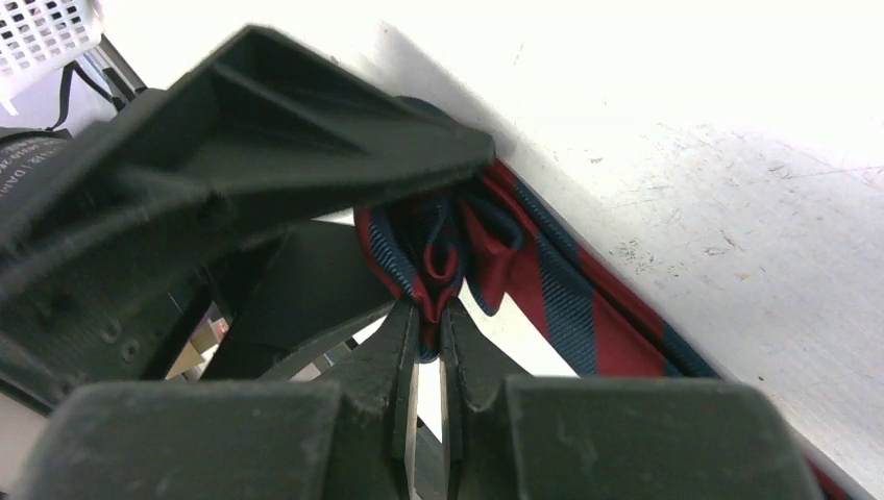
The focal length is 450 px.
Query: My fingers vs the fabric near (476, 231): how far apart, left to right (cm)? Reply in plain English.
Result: The arm's lateral step to align the jaws with the fabric near (476, 231) is 1.6 cm right.
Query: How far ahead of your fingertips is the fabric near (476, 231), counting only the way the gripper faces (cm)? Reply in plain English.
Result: Depth-wise, along the approach, the fabric near (476, 231) lies in front of the fingers by 2.1 cm.
